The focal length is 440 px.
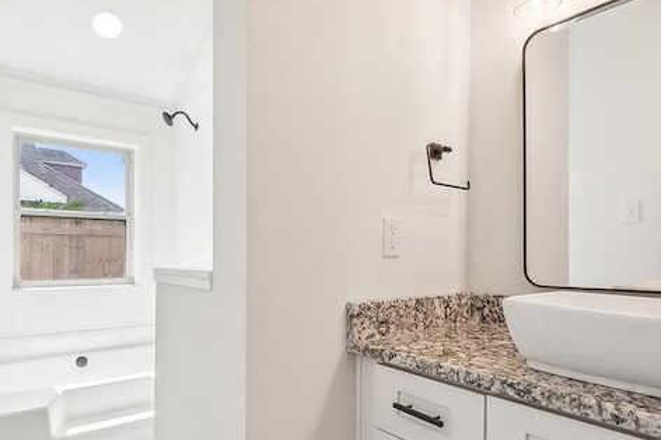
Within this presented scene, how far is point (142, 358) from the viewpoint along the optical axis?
3.08 metres

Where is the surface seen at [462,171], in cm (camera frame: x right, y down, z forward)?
(45, -16, 155)

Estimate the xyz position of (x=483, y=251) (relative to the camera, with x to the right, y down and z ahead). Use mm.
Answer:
(514, 110, 1524)

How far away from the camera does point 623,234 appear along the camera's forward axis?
1.23m

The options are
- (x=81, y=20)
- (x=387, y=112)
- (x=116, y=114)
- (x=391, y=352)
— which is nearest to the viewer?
(x=391, y=352)

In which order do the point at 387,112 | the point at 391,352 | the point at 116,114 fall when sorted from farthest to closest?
the point at 116,114, the point at 387,112, the point at 391,352

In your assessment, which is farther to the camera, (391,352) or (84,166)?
(84,166)

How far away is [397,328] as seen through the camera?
1230mm

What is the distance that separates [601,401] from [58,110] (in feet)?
10.9

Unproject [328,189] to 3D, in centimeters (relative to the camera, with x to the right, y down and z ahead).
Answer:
(-1, -7, 112)

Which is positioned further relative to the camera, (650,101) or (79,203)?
(79,203)

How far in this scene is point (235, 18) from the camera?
1.03 meters

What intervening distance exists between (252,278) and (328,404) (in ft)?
1.34

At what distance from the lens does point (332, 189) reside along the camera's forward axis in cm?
113

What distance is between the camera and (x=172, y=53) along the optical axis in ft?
10.0

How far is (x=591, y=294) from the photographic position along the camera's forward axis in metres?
1.19

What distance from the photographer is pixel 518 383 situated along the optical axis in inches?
32.4

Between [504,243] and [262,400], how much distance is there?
939 mm

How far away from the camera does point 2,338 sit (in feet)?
8.64

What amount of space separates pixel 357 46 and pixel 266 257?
2.04 ft

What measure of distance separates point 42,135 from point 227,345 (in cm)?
271

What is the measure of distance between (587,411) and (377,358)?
0.47m

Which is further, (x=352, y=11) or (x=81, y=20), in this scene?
(x=81, y=20)
